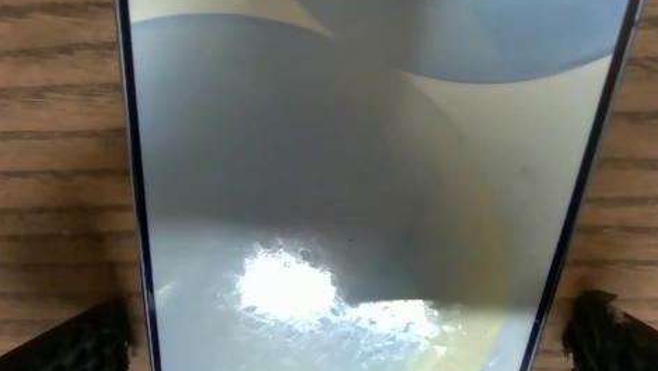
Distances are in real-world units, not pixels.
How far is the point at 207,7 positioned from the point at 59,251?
0.06 meters

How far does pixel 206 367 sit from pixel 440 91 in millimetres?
70

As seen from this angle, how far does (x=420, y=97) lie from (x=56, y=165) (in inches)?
2.61

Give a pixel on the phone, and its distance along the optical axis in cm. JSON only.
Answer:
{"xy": [375, 167], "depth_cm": 7.3}

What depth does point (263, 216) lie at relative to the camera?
3.07 inches

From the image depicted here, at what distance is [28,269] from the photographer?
93 millimetres

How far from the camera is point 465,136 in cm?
7.1

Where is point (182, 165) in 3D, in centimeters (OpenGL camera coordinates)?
(-2.4, 0.3, -7.5)

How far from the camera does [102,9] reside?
7.2 cm

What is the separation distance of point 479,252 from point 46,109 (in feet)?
0.26

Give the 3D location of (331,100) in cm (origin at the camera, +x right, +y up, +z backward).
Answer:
(0.0, 1.3, -6.9)

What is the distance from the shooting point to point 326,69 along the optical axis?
2.63 inches

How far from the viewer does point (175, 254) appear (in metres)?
0.08

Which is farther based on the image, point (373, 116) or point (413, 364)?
point (413, 364)

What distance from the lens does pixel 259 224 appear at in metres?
0.08

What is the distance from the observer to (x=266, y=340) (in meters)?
0.09

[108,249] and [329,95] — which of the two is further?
[108,249]
